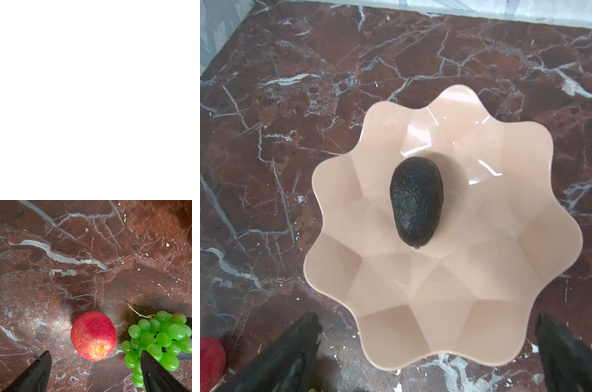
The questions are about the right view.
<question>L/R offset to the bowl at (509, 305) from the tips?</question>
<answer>Right by 7.3 centimetres.</answer>
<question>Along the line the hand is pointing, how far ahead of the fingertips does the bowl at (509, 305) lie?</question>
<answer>About 6.5 centimetres.</answer>
